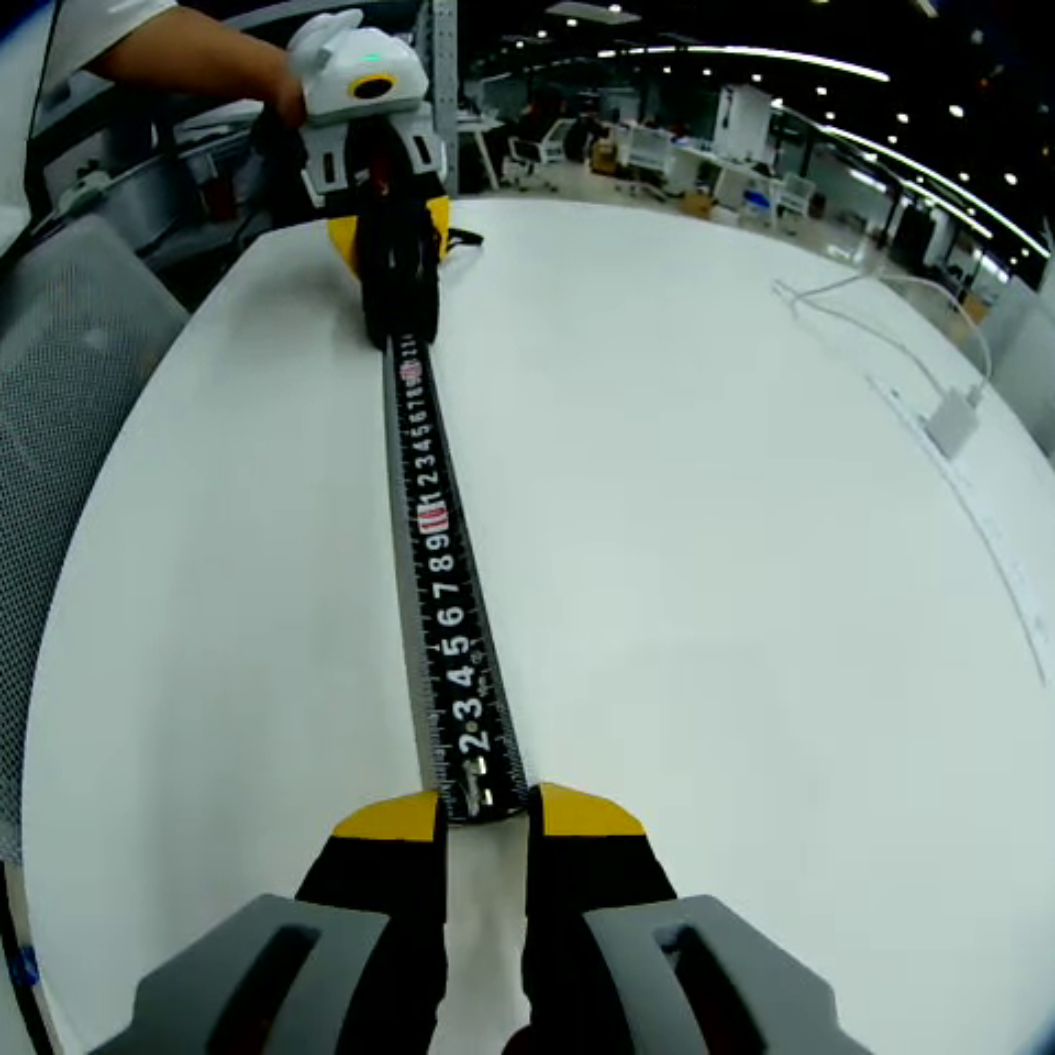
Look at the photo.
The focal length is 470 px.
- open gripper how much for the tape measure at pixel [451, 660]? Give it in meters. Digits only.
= 0.027
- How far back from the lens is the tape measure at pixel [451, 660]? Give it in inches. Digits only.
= 5.4
